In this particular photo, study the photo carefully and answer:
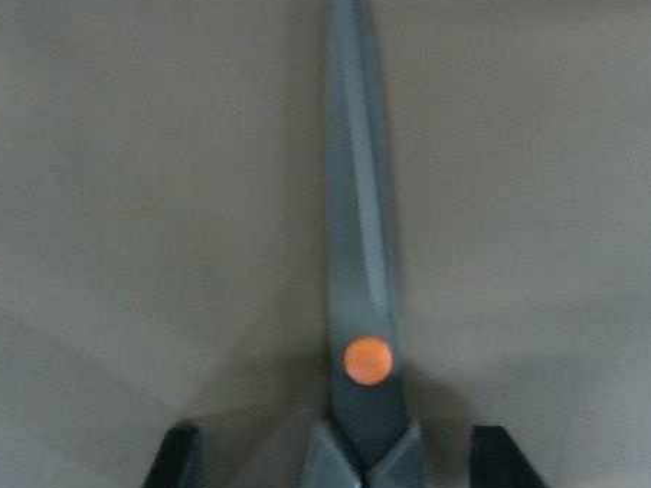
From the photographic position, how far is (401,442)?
0.477ft

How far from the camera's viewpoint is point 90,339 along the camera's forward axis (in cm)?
14.1

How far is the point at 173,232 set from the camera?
13.9 cm

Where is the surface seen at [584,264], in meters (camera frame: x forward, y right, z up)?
(0.149, 0.056, -0.004)

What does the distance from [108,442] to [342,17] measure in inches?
4.07

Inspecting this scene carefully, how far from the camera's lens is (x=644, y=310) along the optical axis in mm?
153

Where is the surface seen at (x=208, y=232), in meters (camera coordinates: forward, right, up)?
(0.139, -0.025, 0.002)

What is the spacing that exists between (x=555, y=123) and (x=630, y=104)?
17mm

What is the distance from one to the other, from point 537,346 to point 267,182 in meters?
0.070

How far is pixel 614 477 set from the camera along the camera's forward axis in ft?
0.523

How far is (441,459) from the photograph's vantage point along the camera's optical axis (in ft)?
0.505

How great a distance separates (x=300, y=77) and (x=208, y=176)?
0.028 metres

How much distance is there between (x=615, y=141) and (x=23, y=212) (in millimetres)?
126

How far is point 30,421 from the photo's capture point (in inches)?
5.61

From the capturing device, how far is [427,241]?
145 mm

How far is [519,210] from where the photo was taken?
146mm

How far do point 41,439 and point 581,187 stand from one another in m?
0.129

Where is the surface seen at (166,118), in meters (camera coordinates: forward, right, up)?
(0.134, -0.033, 0.026)
